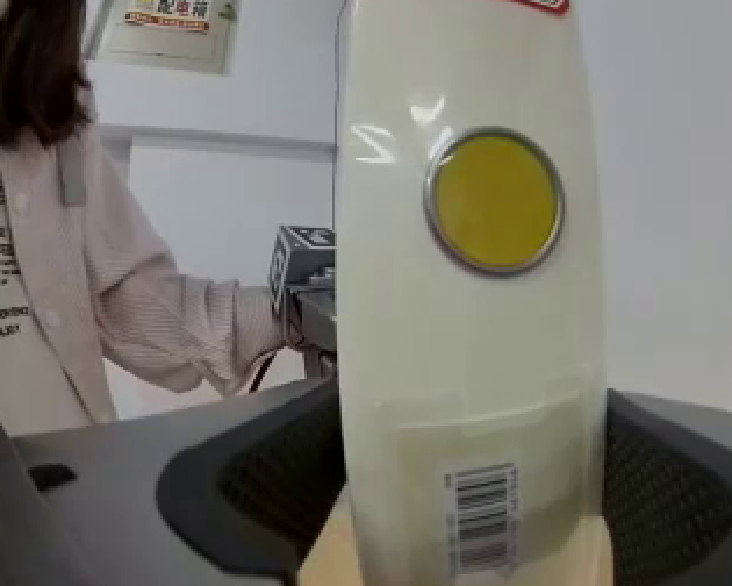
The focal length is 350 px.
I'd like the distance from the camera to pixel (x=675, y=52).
About 29.1 centimeters from the camera.
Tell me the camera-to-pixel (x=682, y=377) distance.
Pixel (x=682, y=377) sits about 41.4 centimeters away.
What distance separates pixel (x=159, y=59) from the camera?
Looks like 86.5 centimeters.
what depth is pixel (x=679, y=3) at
I'd estimate 25.5 centimeters.
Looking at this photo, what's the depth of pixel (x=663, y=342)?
It's 42.9 centimeters away.
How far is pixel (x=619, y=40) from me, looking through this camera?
Estimated at 35.8 centimeters.
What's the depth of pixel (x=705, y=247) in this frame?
34.2 centimeters from the camera.
